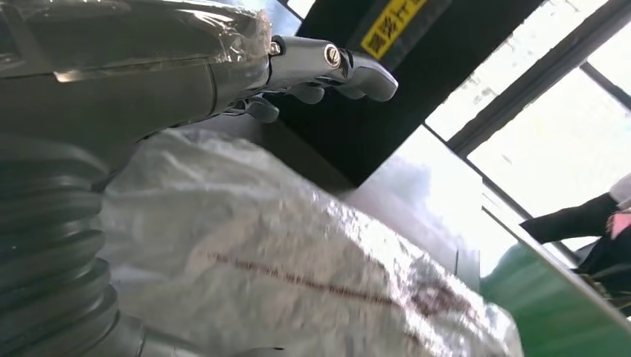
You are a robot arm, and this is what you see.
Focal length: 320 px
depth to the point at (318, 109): 0.303 m
